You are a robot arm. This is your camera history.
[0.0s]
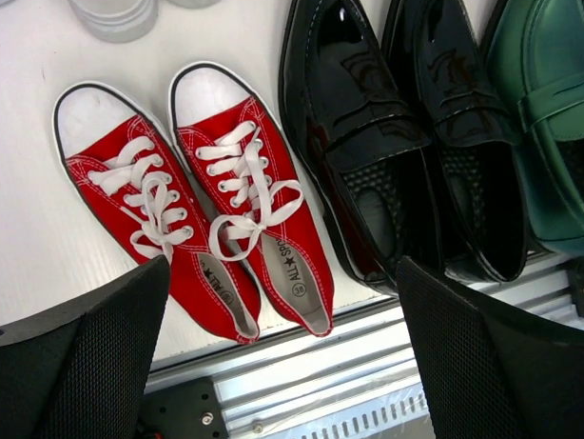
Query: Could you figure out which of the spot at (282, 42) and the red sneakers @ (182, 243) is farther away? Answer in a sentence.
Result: Of the pair the spot at (282, 42) and the red sneakers @ (182, 243), the one farther out is the spot at (282, 42).
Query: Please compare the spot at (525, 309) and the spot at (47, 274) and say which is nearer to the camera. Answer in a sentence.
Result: Depth-wise, of the spot at (525, 309) and the spot at (47, 274), the nearer is the spot at (47, 274).
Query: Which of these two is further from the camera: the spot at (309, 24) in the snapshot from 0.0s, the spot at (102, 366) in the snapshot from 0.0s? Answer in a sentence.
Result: Between the spot at (309, 24) in the snapshot from 0.0s and the spot at (102, 366) in the snapshot from 0.0s, the object deeper in the scene is the spot at (309, 24) in the snapshot from 0.0s.
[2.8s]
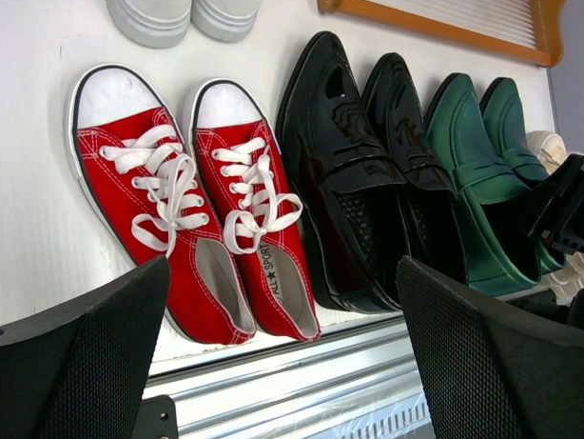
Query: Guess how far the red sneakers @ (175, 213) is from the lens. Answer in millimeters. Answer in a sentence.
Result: From the viewpoint of this photo, the red sneakers @ (175, 213) are 277 millimeters away.
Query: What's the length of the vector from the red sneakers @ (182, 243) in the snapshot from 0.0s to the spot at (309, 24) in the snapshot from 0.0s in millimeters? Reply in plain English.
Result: Straight-line distance, the red sneakers @ (182, 243) in the snapshot from 0.0s to the spot at (309, 24) in the snapshot from 0.0s: 205 millimeters.
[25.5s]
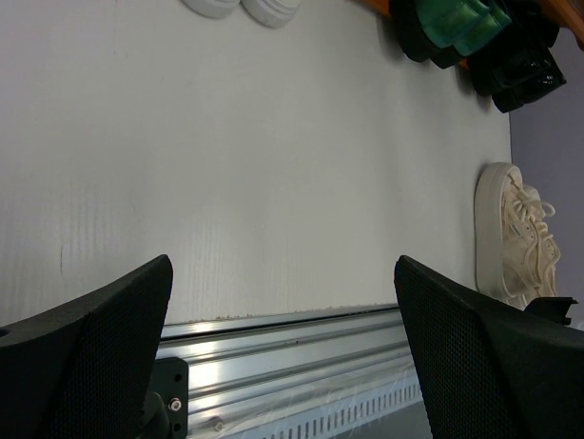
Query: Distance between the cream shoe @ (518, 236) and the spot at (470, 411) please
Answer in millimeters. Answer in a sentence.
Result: The real-world distance between the cream shoe @ (518, 236) and the spot at (470, 411) is approximately 635 millimeters.
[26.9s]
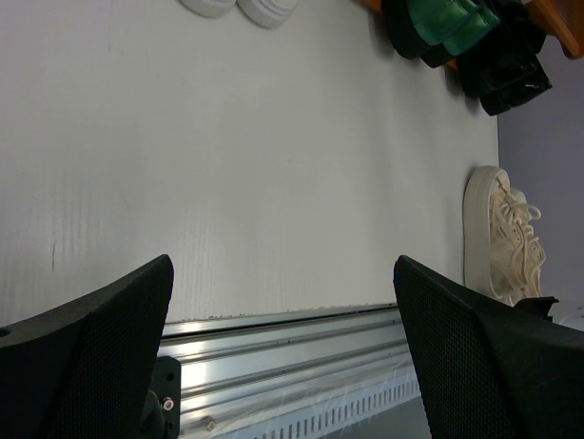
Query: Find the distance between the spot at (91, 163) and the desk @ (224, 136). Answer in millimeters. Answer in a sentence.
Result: As the crow flies, the spot at (91, 163) to the desk @ (224, 136) is 125 millimeters.
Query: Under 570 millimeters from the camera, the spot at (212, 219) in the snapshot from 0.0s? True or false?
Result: true
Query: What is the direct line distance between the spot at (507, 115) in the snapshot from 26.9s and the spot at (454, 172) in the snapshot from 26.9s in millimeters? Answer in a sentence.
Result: Between the spot at (507, 115) in the snapshot from 26.9s and the spot at (454, 172) in the snapshot from 26.9s, the distance is 321 millimeters.
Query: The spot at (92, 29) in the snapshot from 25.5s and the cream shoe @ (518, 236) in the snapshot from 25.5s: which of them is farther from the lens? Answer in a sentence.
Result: Comparing the spot at (92, 29) in the snapshot from 25.5s with the cream shoe @ (518, 236) in the snapshot from 25.5s, the object at greater depth is the cream shoe @ (518, 236) in the snapshot from 25.5s.
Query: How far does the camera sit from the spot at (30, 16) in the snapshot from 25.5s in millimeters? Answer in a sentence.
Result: The spot at (30, 16) in the snapshot from 25.5s sits 273 millimeters from the camera.
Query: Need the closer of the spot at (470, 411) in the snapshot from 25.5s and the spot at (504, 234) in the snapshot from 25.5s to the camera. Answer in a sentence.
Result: Between the spot at (470, 411) in the snapshot from 25.5s and the spot at (504, 234) in the snapshot from 25.5s, the one closer to the camera is the spot at (470, 411) in the snapshot from 25.5s.
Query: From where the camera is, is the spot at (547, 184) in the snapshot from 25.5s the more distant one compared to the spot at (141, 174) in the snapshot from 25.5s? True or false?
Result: true
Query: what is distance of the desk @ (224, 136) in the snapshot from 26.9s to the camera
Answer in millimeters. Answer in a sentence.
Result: The camera is separated from the desk @ (224, 136) in the snapshot from 26.9s by 368 millimeters.
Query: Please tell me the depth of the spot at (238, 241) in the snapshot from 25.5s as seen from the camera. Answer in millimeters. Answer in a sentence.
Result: The distance between the lens and the spot at (238, 241) in the snapshot from 25.5s is 364 millimeters.
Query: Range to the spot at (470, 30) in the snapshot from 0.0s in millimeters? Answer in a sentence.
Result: In camera coordinates, the spot at (470, 30) in the snapshot from 0.0s has a depth of 336 millimeters.
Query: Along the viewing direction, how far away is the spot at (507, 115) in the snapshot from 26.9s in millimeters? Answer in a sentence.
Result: The distance from the camera to the spot at (507, 115) in the snapshot from 26.9s is 856 millimeters.
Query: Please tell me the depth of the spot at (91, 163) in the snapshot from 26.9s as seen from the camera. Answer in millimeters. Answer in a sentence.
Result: Relative to the camera, the spot at (91, 163) in the snapshot from 26.9s sits at a depth of 289 millimeters.
